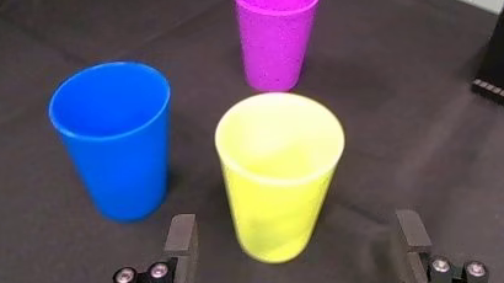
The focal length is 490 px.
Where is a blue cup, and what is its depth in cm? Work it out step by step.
Location: (110, 110)
Endpoints: (110, 63), (110, 217)
Size in the image = 217 - 63 = 154 px
Actual size ≈ 9.2 cm
Distance = focal length · actual size / size in the image = 490 · 9.2 / 154 = 29.3 cm
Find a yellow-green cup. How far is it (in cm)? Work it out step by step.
Location: (279, 140)
Endpoints: (240, 244), (296, 95)
Size in the image = √((296 - 240)² + (244 - 95)²) = 159 px
Actual size ≈ 9.1 cm
Distance = focal length · actual size / size in the image = 490 · 9.1 / 159 = 28.0 cm
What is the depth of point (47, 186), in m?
0.316
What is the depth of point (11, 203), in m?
0.303
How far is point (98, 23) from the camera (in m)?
0.474
